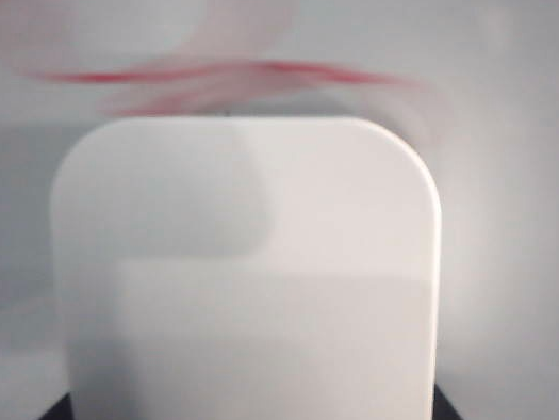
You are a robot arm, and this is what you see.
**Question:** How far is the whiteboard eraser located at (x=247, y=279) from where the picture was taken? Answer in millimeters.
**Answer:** 80 mm

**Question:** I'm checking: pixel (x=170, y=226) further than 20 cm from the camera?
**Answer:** Nope

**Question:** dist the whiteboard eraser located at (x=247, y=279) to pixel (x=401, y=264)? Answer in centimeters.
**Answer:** 2.5 cm

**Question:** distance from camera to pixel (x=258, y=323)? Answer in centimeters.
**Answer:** 8.2 cm

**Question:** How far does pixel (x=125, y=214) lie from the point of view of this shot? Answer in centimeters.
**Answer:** 7.8 cm

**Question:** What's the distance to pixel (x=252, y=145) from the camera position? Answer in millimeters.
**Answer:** 75 mm

